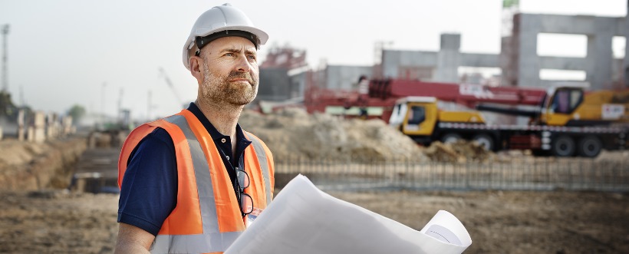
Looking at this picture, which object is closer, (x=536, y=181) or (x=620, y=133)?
(x=536, y=181)

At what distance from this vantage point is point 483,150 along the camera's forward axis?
22297 mm

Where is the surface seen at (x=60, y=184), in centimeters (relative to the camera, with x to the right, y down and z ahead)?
(-842, 191, 2056)

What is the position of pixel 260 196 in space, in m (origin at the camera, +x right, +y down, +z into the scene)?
(-0.16, 0.20, 1.78)

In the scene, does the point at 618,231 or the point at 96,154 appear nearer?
the point at 618,231

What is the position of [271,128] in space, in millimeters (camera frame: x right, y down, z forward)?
(-1592, 56, 22734)

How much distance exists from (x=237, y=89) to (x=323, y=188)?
40.1 ft

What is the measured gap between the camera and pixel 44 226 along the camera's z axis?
9.95 m

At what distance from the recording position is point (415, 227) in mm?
9961

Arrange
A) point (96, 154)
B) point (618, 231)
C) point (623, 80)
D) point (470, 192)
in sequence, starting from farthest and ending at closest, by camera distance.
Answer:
point (623, 80) > point (96, 154) > point (470, 192) > point (618, 231)

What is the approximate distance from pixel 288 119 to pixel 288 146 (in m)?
2.72

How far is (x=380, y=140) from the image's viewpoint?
2145 cm

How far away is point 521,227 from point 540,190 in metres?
5.08

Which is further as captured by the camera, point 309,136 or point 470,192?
point 309,136

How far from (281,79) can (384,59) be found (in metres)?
9.86

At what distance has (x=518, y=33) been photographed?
3716cm

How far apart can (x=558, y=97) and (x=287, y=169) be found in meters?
11.4

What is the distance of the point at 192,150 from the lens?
1.57m

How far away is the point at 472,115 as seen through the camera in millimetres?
22156

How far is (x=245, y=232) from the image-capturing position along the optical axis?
1.09 metres

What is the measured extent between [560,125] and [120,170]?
23.2 meters

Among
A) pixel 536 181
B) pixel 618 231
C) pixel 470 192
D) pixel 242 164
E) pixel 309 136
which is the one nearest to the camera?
pixel 242 164

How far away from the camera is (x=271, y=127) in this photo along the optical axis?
74.8 ft
